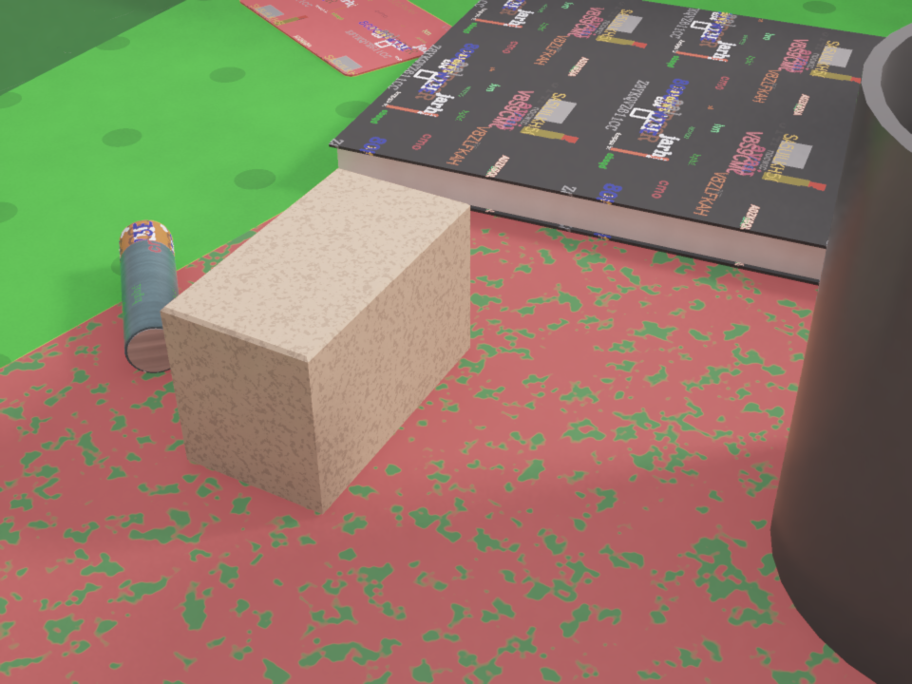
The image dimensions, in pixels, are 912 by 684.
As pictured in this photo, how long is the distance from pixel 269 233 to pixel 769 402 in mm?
123

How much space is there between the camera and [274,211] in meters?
0.37

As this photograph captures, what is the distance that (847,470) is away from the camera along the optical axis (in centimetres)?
21.9

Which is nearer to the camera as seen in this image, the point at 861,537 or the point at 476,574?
the point at 861,537

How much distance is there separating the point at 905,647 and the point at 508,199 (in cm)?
18.0

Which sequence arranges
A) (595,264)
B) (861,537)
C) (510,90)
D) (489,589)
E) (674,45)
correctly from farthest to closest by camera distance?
(674,45) > (510,90) > (595,264) > (489,589) > (861,537)

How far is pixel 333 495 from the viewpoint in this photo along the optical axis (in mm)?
270

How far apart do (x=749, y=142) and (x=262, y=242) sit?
167 mm

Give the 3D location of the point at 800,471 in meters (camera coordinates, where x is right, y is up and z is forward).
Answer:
(0.065, -0.024, 0.237)

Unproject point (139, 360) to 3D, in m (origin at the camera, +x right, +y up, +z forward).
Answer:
(-0.076, -0.004, 0.304)

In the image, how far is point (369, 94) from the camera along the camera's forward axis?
430mm

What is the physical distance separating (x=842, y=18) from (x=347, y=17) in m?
0.19

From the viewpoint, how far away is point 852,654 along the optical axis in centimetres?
23.4

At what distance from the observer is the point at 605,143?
37.3 centimetres

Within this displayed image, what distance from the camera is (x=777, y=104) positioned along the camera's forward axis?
393 mm

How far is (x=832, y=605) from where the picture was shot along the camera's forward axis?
9.22 inches

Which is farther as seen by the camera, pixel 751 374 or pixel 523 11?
pixel 523 11
